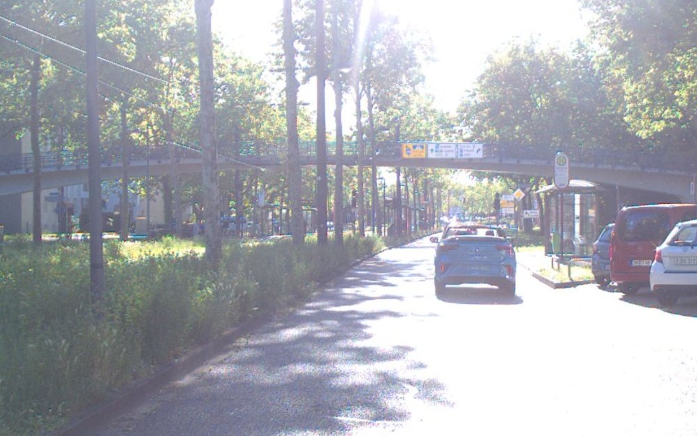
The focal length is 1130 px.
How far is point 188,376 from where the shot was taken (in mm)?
11231

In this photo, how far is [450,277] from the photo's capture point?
2352cm

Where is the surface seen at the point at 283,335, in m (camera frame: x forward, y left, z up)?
(15.28, 0.87, -1.51)

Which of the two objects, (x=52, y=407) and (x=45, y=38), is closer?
(x=52, y=407)

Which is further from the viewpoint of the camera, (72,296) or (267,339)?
(267,339)

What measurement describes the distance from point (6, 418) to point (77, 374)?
4.41 feet

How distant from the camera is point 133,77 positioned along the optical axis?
2092 inches

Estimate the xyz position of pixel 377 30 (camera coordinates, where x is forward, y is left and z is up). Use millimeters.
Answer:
(54928, -1422, 8687)

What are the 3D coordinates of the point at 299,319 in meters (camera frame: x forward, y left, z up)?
(17.61, 0.75, -1.50)

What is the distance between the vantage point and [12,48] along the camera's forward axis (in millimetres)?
43536

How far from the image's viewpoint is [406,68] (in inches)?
2326

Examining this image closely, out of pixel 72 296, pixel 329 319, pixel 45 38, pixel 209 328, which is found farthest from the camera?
pixel 45 38

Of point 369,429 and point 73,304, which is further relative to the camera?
point 73,304

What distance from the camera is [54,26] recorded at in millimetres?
40945

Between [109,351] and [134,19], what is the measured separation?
110 feet

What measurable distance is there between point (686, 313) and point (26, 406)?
511 inches

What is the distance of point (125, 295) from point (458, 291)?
14.0 meters

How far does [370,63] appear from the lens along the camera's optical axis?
5377 cm

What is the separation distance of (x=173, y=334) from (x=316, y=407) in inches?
87.6

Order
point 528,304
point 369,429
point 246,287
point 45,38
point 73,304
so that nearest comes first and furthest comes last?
point 369,429 → point 73,304 → point 246,287 → point 528,304 → point 45,38

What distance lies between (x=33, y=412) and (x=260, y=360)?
4.80 meters

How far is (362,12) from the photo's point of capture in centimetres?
5591

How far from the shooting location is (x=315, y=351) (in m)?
13.5
